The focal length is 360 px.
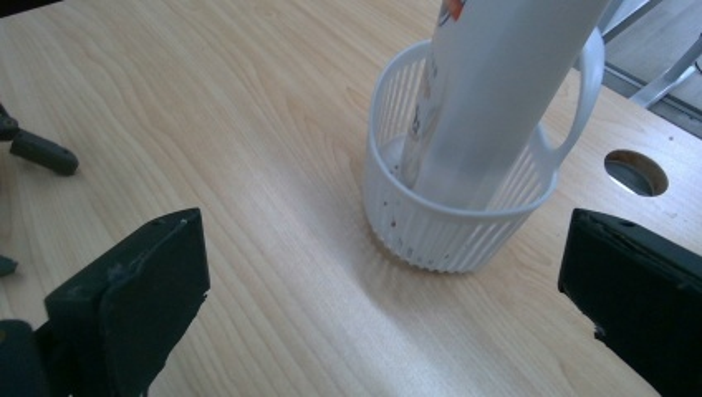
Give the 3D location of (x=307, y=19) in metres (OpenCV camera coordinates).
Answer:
(-0.049, -0.205, 0.409)

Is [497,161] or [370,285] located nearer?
[497,161]

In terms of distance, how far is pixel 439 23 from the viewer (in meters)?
0.152

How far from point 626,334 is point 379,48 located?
363 mm

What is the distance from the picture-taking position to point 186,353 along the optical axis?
0.694 feet

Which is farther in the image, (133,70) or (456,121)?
(133,70)

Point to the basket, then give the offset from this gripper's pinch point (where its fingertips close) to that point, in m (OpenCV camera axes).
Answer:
[447,237], offset (0.042, 0.014, 0.077)

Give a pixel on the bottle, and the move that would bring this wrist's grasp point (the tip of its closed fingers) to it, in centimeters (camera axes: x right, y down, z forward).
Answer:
(499, 91), offset (4.6, -4.6, 2.0)

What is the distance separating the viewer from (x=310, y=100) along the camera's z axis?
335 millimetres

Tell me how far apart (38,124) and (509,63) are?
37.5 cm

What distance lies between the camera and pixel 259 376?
20.6 centimetres

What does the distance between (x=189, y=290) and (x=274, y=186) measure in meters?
0.206

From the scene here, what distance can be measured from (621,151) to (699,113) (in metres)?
1.297

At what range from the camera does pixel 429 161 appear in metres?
0.180

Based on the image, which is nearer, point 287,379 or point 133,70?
point 287,379

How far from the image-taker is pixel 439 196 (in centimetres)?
18.9

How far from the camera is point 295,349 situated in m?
0.215

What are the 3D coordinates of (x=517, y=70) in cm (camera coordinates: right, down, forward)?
(5.8, -4.4, 12.3)

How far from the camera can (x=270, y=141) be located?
305mm
